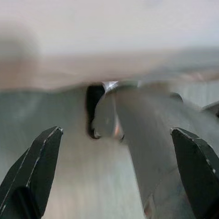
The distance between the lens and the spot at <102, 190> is 681 mm.
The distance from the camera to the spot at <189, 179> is 90 mm.
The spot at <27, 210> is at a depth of 68 mm.
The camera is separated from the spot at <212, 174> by 72 mm.
